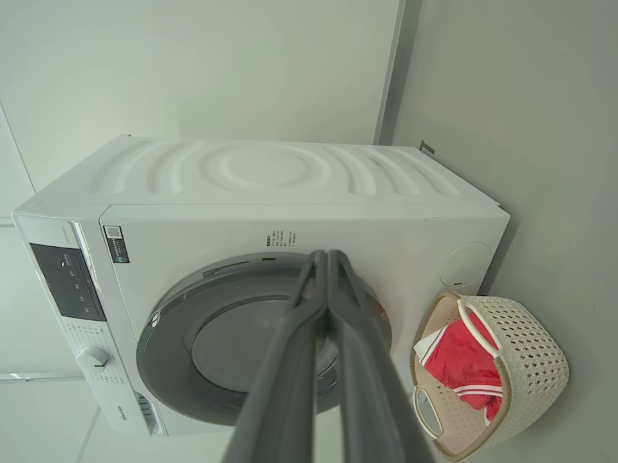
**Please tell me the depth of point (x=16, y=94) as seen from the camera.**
Along the camera's viewing axis, point (x=16, y=94) is 75.0 centimeters out.

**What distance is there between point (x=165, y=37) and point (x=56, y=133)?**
The distance of point (x=165, y=37) from point (x=56, y=133) is about 37.0 centimeters.

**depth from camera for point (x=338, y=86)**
The camera depth at point (x=338, y=86) is 83.8 centimeters.

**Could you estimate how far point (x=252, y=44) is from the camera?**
The depth of point (x=252, y=44) is 77.1 centimeters.

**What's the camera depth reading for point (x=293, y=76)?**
The camera's distance to point (x=293, y=76) comes out to 81.0 centimeters.

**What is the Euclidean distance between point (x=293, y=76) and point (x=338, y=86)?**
The 3D distance between point (x=293, y=76) and point (x=338, y=86) comes to 11.8 centimeters.

